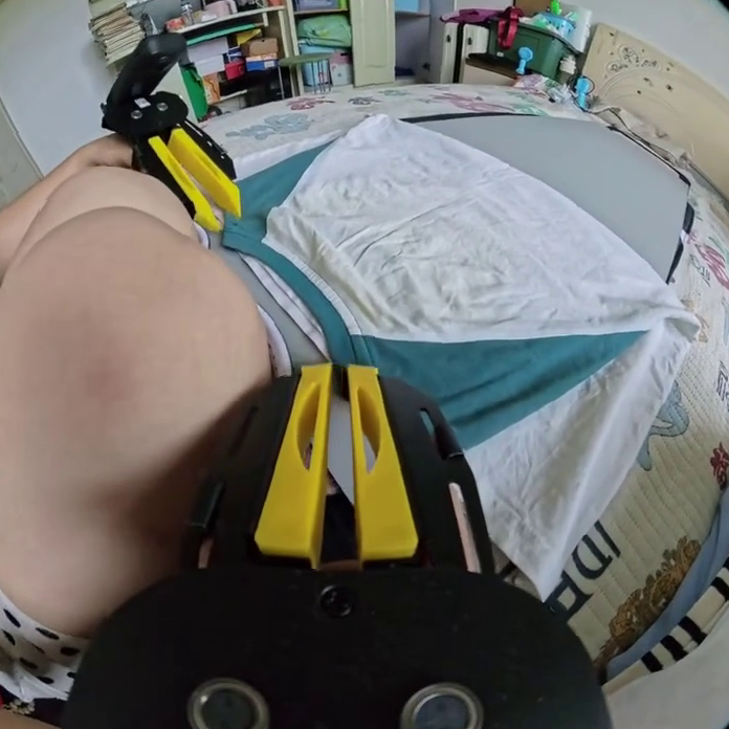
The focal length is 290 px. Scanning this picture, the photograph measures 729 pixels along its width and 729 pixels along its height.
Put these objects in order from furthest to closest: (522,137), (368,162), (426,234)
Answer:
(522,137), (368,162), (426,234)

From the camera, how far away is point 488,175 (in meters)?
0.437

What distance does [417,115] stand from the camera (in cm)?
68.8

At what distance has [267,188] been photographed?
44.2 cm

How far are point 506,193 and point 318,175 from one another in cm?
31.9

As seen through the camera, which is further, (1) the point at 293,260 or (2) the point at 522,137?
(2) the point at 522,137

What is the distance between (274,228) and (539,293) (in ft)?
1.164

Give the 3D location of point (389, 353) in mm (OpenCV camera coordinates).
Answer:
(24, -11, 282)

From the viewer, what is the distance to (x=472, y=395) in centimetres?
26.0

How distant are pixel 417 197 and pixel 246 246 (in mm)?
263

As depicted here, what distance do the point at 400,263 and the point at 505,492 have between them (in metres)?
0.269

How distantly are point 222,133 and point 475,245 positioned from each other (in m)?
0.834

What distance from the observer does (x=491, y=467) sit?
235mm

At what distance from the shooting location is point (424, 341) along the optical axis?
288 millimetres

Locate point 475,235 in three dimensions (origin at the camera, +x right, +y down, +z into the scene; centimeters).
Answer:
(15.1, -17.3, 36.5)

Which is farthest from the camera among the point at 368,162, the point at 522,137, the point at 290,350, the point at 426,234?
the point at 522,137

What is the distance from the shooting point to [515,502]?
0.217 meters

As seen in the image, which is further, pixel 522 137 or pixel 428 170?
pixel 522 137

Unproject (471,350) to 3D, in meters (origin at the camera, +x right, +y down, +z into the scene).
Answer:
(0.106, -0.014, 0.281)

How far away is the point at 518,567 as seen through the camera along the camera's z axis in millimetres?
185

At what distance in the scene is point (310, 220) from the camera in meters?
0.388

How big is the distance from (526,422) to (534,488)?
0.200 ft

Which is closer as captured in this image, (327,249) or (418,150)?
(327,249)
